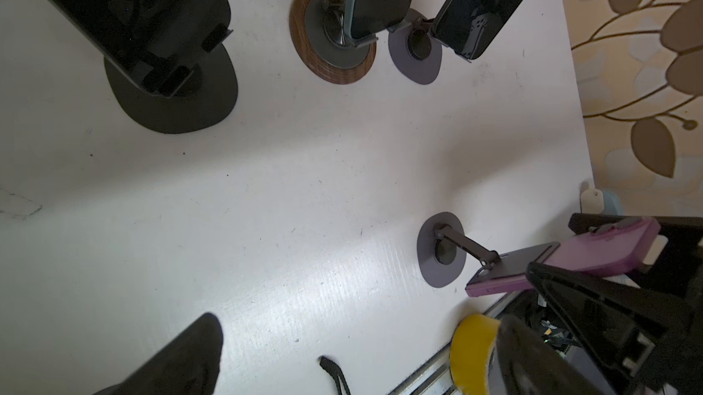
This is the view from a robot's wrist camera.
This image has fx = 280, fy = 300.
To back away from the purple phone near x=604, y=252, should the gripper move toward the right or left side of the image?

Left.

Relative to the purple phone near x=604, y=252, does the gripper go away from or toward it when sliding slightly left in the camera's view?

Away from.

